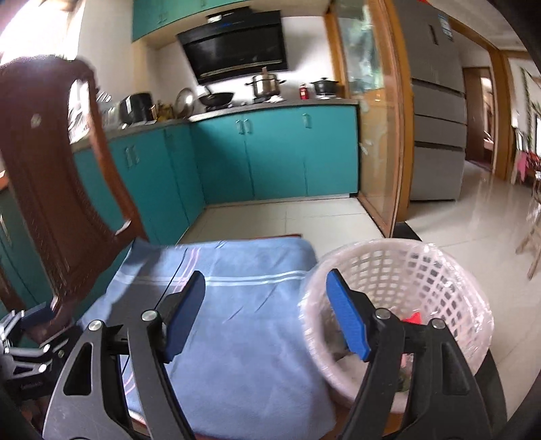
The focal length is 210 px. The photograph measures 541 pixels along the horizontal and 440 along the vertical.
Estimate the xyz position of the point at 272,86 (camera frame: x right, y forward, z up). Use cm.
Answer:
(3.7, 142.3, 106.7)

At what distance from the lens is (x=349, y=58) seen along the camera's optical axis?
118.1cm

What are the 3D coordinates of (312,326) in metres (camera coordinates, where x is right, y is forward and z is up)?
(0.048, 0.201, -0.115)

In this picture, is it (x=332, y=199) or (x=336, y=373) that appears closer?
(x=336, y=373)

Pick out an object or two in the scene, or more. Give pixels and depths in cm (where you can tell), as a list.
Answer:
- lined white lattice wastebasket [399,267]: 31.4 cm
- red scrap [413,318]

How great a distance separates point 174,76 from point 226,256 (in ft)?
6.859

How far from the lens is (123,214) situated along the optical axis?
43.2cm

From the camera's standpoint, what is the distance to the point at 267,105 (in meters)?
1.305

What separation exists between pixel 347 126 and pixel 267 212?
2.913ft

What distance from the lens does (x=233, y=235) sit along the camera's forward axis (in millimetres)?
1328

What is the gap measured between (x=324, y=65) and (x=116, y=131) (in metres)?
1.798

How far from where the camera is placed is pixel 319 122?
4.414ft

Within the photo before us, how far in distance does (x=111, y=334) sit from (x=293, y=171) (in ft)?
5.103

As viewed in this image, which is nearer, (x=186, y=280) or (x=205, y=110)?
(x=186, y=280)

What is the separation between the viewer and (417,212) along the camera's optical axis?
127.8 centimetres

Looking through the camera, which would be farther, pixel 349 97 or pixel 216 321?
pixel 349 97

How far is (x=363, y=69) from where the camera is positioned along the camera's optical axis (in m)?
1.021

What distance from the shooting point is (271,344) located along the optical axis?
0.232 metres
